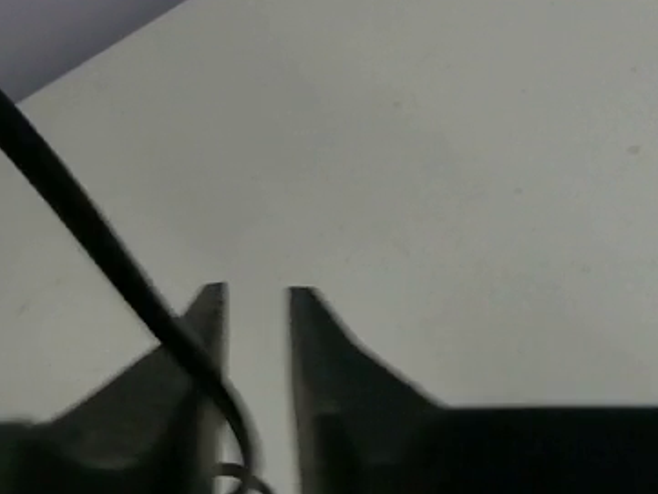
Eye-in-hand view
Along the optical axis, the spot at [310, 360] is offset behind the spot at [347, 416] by 0.8 inches.
